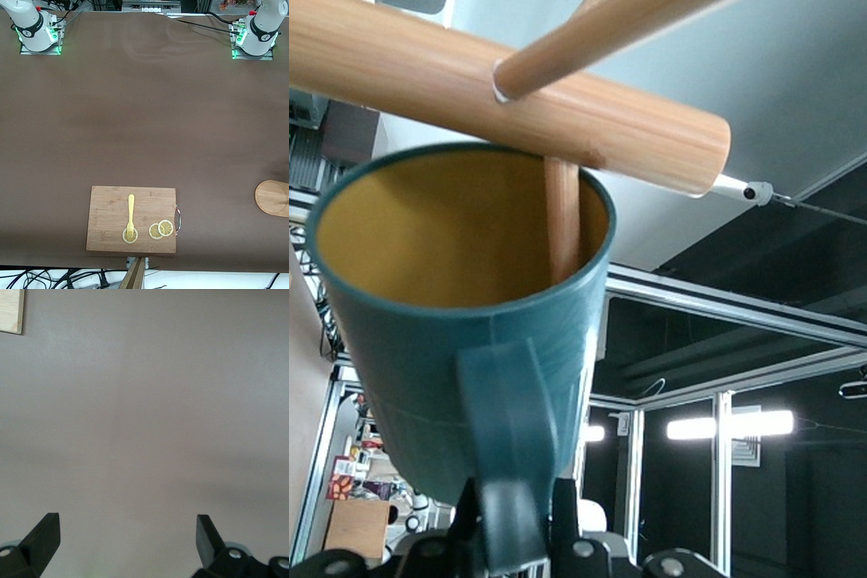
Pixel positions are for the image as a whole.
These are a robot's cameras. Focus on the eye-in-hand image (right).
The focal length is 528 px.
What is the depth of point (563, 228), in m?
0.15
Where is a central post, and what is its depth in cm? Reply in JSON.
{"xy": [416, 74], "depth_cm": 12.5}
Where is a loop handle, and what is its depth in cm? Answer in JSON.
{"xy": [508, 425], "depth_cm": 10.7}
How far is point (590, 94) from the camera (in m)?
0.13
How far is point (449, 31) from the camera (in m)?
0.13
